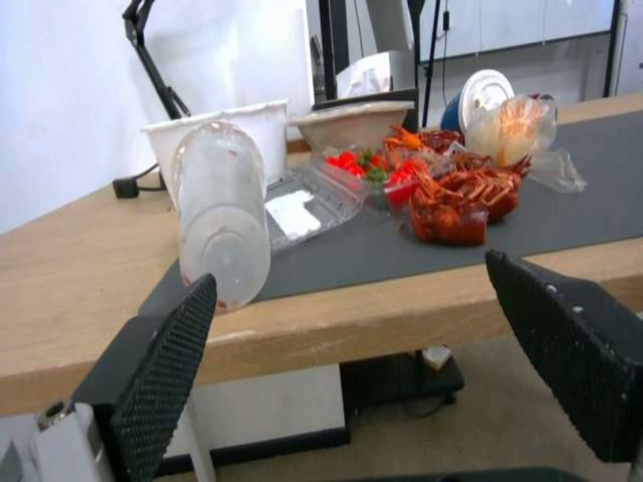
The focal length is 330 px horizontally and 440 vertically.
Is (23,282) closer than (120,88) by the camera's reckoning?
Yes

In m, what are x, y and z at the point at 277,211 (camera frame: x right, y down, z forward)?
(-0.053, -0.031, 0.369)

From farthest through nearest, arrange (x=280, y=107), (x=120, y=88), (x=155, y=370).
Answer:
(x=120, y=88), (x=280, y=107), (x=155, y=370)

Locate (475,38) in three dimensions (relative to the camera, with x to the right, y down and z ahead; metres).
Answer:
(1.134, -1.184, 2.428)

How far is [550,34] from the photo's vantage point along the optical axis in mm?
2446

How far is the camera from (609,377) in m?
0.068

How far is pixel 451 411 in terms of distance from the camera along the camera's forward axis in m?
1.123

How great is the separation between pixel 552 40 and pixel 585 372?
3.156 metres

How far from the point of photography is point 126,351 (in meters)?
0.079

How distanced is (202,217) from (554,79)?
3.589 metres

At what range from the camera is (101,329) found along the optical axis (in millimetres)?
223

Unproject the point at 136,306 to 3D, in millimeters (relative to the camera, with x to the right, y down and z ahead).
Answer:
(-142, 33, 244)

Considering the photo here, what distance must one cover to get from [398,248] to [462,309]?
75 mm

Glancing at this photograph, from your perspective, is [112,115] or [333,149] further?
[112,115]

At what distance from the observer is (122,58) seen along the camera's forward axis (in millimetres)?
746

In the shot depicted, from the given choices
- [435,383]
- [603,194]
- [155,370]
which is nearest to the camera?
[155,370]

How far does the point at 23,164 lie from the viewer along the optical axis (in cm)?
79.5

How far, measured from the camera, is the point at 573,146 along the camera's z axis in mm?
445

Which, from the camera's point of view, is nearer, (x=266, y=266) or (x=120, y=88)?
(x=266, y=266)

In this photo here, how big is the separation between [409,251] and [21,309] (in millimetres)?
321

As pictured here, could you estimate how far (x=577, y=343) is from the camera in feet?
0.249

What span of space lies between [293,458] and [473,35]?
250.3cm

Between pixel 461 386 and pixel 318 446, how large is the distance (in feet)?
1.650
